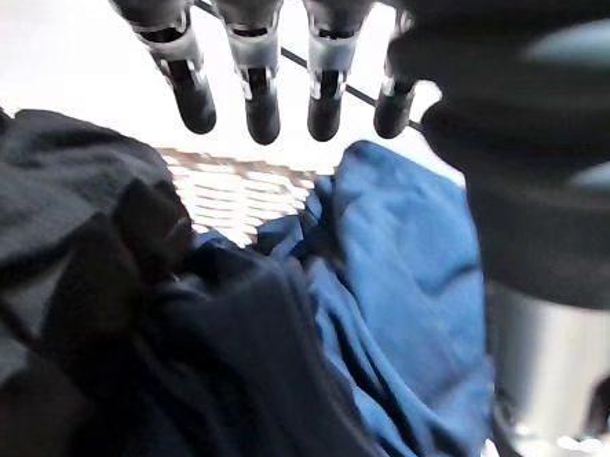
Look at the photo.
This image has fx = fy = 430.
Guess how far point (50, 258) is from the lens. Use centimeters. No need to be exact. 12 centimeters
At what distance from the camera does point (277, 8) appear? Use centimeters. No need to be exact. 11 centimeters
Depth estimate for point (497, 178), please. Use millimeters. 65 millimeters
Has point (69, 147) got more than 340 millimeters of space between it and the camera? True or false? false
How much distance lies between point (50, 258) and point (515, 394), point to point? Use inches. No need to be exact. 5 inches
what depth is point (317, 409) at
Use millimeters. 116 millimeters
